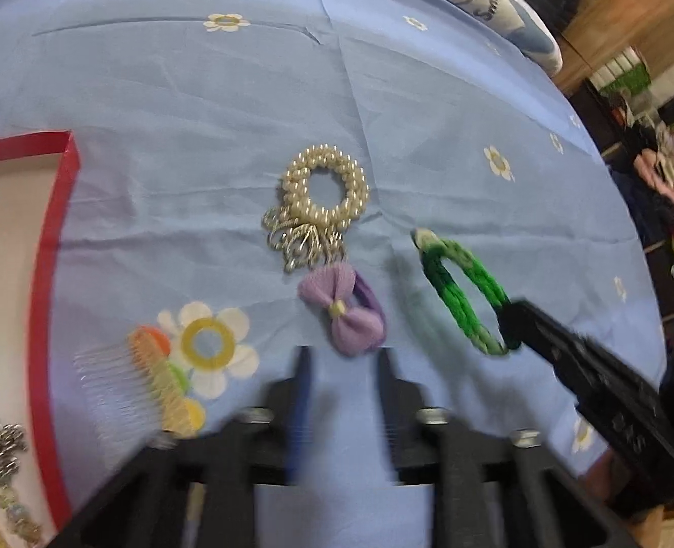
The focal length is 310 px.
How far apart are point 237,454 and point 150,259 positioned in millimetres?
116

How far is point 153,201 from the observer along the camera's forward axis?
15.1cm

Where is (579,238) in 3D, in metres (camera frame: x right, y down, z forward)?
(0.343, -0.052, 0.347)

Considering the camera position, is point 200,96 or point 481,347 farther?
point 200,96

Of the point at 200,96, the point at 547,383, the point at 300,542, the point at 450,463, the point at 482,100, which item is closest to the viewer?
the point at 450,463

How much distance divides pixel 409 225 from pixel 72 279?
21.3 cm

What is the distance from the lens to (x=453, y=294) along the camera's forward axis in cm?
17.2

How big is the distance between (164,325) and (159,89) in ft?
0.562

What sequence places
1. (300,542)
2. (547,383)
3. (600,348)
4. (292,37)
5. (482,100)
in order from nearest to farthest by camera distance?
(300,542) → (600,348) → (547,383) → (292,37) → (482,100)

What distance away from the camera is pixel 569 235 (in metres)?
0.333

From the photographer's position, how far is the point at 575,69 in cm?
122.3

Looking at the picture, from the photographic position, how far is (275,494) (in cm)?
11.9

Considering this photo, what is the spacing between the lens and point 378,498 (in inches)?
5.32

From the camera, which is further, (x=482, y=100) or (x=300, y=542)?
(x=482, y=100)

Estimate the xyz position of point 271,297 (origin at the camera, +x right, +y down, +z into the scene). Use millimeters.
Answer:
(-34, 12, 159)

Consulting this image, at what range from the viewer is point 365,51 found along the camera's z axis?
28.4 centimetres

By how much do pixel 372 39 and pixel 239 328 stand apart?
1.185 feet

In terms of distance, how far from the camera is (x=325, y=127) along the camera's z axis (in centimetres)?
21.7

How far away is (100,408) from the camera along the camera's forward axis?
103 millimetres

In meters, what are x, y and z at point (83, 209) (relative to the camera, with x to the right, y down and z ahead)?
(-0.143, -0.037, 0.132)

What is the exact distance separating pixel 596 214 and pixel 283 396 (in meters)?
0.614

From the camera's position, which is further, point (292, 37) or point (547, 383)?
point (292, 37)
